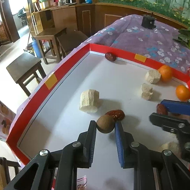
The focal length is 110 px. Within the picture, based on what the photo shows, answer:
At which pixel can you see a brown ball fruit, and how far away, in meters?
(105, 124), 0.111 meters

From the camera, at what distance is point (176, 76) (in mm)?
189

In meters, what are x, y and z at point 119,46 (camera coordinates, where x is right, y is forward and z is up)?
(0.067, 0.279, 0.138)

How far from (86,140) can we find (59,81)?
0.441 ft

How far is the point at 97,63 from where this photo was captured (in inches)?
8.80

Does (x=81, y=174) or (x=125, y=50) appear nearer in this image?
(x=81, y=174)

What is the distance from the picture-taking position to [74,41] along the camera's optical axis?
91.6cm

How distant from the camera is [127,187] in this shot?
0.298 ft

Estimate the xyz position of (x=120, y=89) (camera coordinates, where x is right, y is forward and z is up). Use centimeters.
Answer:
(4.3, 18.1, 1.0)

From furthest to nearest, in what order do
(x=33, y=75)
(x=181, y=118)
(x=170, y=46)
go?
(x=33, y=75) → (x=170, y=46) → (x=181, y=118)

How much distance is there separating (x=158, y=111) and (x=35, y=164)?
0.15m

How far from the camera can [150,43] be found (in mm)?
298

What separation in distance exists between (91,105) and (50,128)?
0.227 feet

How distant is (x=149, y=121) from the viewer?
14.3cm

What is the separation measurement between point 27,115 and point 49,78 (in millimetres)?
69

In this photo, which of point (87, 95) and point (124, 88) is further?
point (124, 88)

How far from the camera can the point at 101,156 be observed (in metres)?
0.12

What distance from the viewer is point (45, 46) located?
5.047 ft
